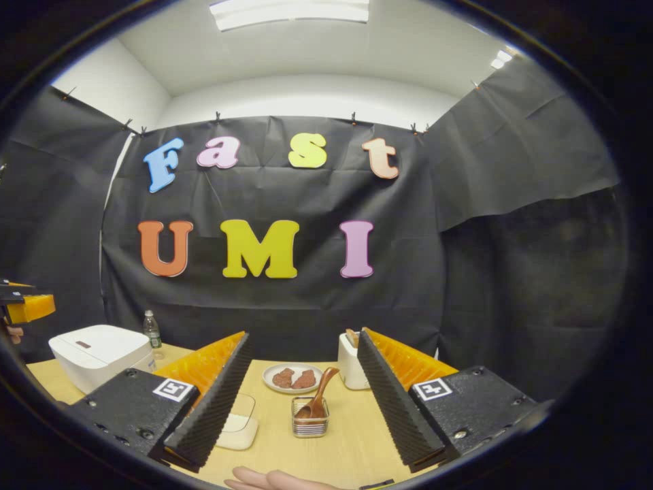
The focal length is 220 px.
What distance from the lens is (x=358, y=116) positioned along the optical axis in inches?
47.83

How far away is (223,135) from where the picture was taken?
3.193 feet

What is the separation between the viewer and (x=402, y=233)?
1066 mm

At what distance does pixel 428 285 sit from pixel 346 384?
2.304 feet

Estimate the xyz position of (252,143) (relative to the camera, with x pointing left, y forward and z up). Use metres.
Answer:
(0.381, 1.011, 0.629)

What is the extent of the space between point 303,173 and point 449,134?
0.896m

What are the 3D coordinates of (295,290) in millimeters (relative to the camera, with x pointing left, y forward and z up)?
(140, 977, -240)

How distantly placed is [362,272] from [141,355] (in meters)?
0.958

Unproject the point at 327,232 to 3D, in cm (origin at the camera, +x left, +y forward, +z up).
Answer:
(-0.6, 103.0, 6.7)

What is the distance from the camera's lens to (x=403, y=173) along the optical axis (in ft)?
3.636

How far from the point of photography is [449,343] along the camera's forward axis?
0.860 metres

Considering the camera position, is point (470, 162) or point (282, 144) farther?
point (282, 144)

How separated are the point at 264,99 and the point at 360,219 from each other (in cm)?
126.5

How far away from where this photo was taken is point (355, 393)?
51.7cm

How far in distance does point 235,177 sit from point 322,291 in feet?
2.496

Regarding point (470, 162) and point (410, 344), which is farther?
point (410, 344)

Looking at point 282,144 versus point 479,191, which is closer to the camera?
point 479,191

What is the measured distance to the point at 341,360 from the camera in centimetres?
62.9

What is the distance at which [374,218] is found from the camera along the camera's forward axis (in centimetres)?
105.3

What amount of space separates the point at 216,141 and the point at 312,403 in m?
1.325

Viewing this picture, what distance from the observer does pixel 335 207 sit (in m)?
1.028
